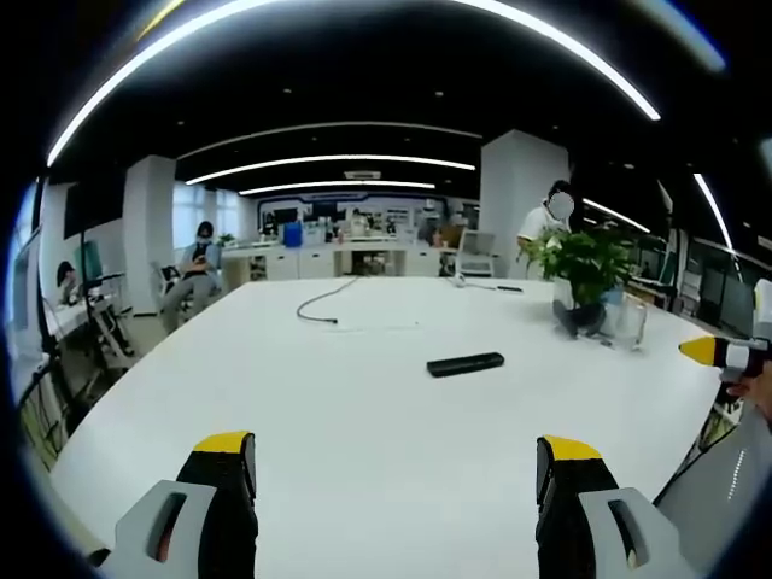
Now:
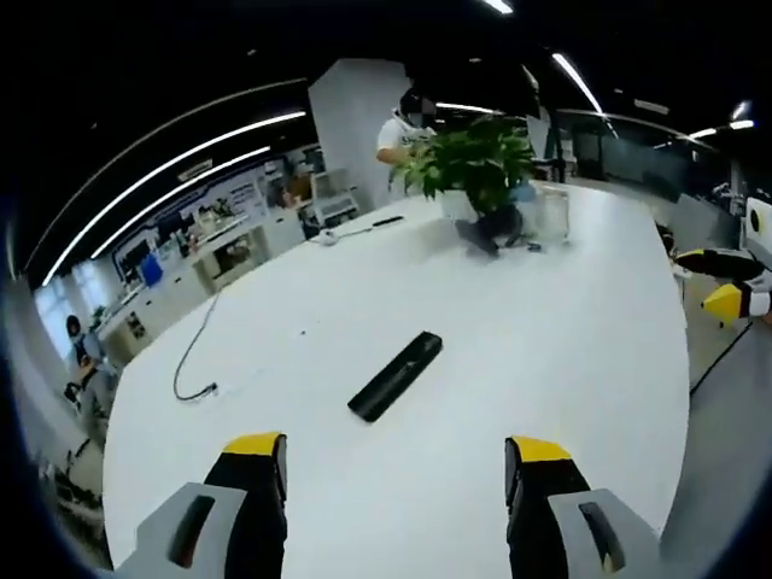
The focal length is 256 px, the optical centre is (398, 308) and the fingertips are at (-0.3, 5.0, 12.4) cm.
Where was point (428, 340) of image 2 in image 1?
[495, 357]
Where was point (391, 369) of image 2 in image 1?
[464, 360]
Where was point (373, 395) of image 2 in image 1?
[445, 365]
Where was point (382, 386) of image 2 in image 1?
[453, 364]
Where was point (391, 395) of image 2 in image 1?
[457, 370]
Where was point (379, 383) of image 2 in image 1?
[453, 362]
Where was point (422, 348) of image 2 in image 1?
[490, 359]
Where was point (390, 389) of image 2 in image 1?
[457, 367]
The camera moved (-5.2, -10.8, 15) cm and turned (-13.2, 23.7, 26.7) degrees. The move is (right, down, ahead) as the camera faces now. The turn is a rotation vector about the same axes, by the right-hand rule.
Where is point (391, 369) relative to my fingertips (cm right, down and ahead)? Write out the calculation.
In image 1: (464, 360)
Lens distortion: small
Corrected for the turn = (464, 360) rotated by (13.2, -23.7, -26.7) degrees = (362, 291)
Parallax in y = 291 - 369 = -78 px
Pixels from centre = 291 - 308 = -17 px
Depth = (focal length * move down - pixels from centre * move ahead) / parallax = (256 * (-10.8) - (-17) * 15) / (-78) = (-2764.8 - (-255)) / (-78) = -2509.8 / (-78) = 32.2 cm
Right of the camera ≈ -1.0 cm
Down from the camera ≈ 7.9 cm
Offset = (right, down, depth) - fingertips = (-1.0, 7.9, 32.2) - (-0.3, 5.0, 12.4) = (-0.7, 2.9, 19.8) cm
Between the fingers? no
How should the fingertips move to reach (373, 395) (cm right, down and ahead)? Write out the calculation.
In image 1: (445, 365)
Lens distortion: small
Corrected for the turn = (445, 365) rotated by (13.2, -23.7, -26.7) degrees = (348, 304)
Parallax in y = 304 - 395 = -91 px
Pixels from centre = 304 - 308 = -4 px
Depth = (focal length * move down - pixels from centre * move ahead) / parallax = (256 * (-10.8) - (-4) * 15) / (-91) = (-2764.8 - (-60)) / (-91) = -2704.8 / (-91) = 29.7 cm
Right of the camera ≈ -3.1 cm
Down from the camera ≈ 10.5 cm
Offset = (right, down, depth) - fingertips = (-3.1, 10.5, 29.7) - (-0.3, 5.0, 12.4) = (-2.8, 5.5, 17.3) cm
Between the fingers? no
